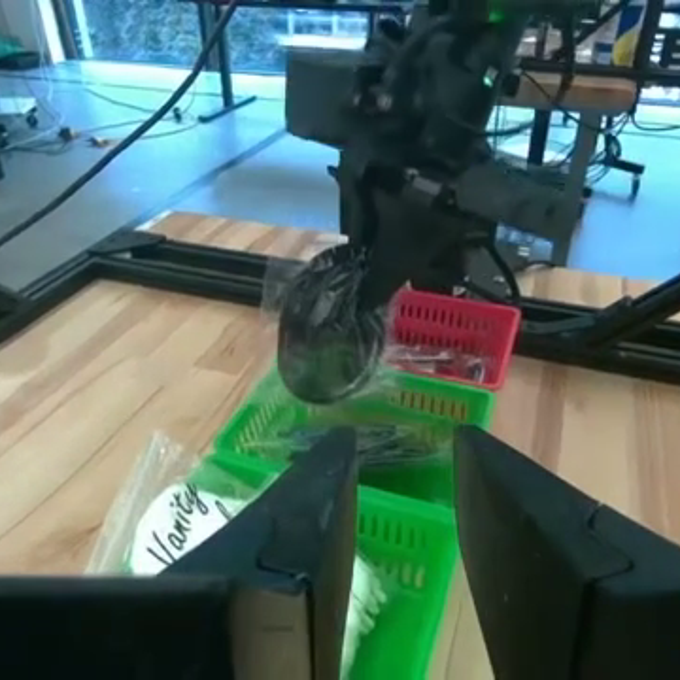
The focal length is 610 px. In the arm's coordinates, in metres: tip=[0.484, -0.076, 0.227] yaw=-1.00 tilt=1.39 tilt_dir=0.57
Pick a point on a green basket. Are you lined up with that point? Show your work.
Green basket: pixel (431, 405)
Going straight down, the gripper lands: below the picture
Offset right in the picture: about 0.043 m
Offset up in the picture: about 0.260 m
Picture right, in the arm's axes = (cos(yaw), sin(yaw)) = (cos(-1.00), sin(-1.00)) = (0.540, -0.841)
Picture up, in the arm's axes = (-sin(yaw), cos(yaw)) = (0.841, 0.540)
Move = offset right * picture right + offset up * picture up = 0.043 * (0.540, -0.841) + 0.260 * (0.841, 0.540) = (0.242, 0.104) m
Goal = tip + move = (0.484, -0.076) + (0.242, 0.104) = (0.726, 0.028) m
Distance to move = sqrt(0.242^2 + 0.104^2) = 0.263 m
Lined up (within 0.02 m)? 0.263 >= 0.02, so no
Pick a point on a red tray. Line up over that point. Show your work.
Red tray: pixel (439, 322)
Going straight down, the gripper lands: below the picture
Offset right in the picture: about 0.060 m
Offset up in the picture: about 0.374 m
Picture right, in the arm's axes = (cos(yaw), sin(yaw)) = (cos(-1.00), sin(-1.00)) = (0.540, -0.841)
Picture up, in the arm's axes = (-sin(yaw), cos(yaw)) = (0.841, 0.540)
Move = offset right * picture right + offset up * picture up = 0.060 * (0.540, -0.841) + 0.374 * (0.841, 0.540) = (0.347, 0.151) m
Goal = tip + move = (0.484, -0.076) + (0.347, 0.151) = (0.831, 0.075) m
Distance to move = sqrt(0.347^2 + 0.151^2) = 0.378 m
Already lined up (within 0.02 m)? 0.378 >= 0.02, so no
